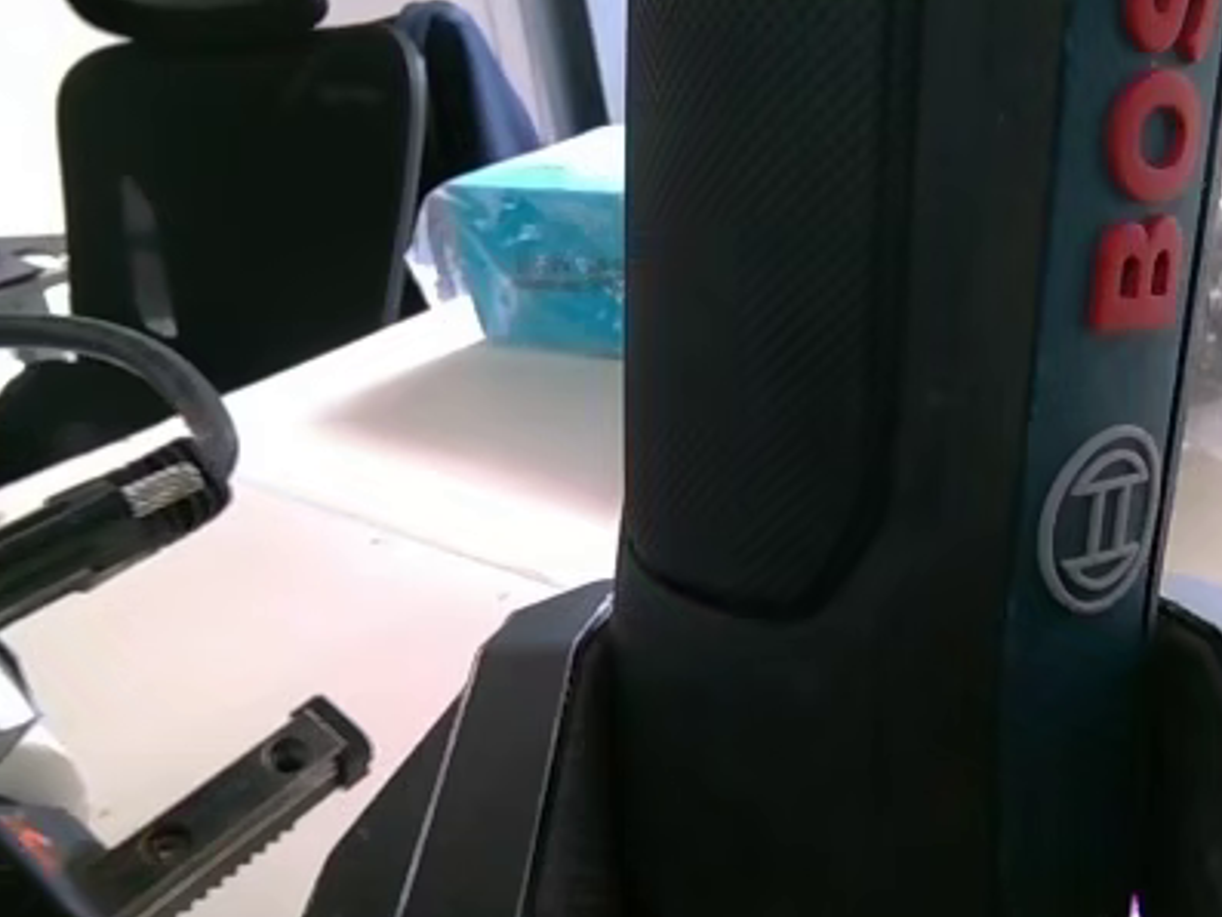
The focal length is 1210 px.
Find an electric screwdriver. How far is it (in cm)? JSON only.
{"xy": [934, 60], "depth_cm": 5.8}
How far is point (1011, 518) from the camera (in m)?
0.065
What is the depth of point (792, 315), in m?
0.064
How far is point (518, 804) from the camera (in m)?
0.066
